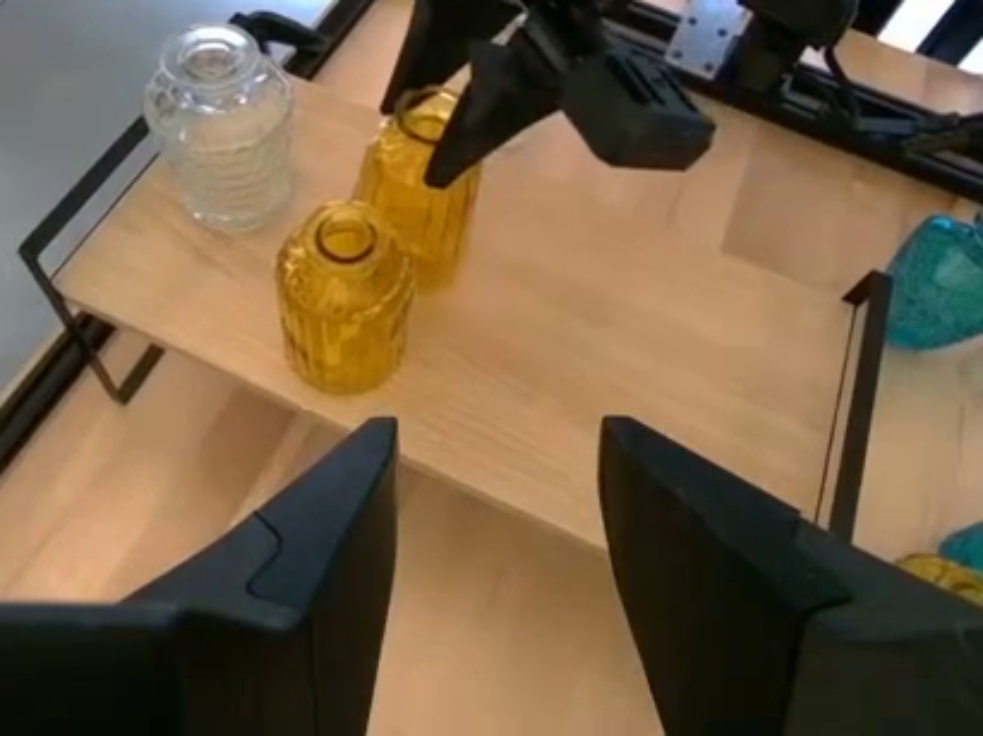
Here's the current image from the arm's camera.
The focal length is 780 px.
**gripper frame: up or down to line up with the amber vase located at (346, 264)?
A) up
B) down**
B

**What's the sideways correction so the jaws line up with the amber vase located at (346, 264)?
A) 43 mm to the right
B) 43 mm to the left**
B

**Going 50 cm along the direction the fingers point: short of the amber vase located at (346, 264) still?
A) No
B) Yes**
A

